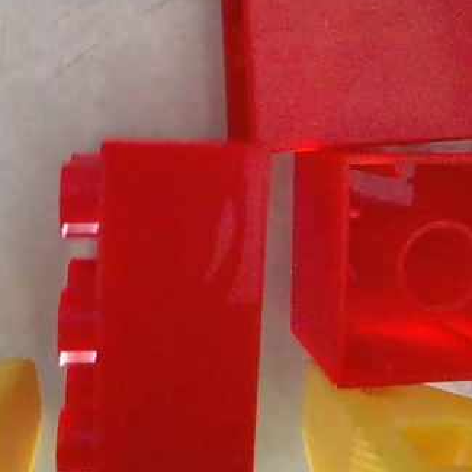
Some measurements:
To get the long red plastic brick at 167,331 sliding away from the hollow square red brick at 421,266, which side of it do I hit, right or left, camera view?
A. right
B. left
A. right
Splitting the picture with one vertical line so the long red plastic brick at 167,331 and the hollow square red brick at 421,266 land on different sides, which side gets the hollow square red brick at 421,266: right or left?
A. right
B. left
A. right
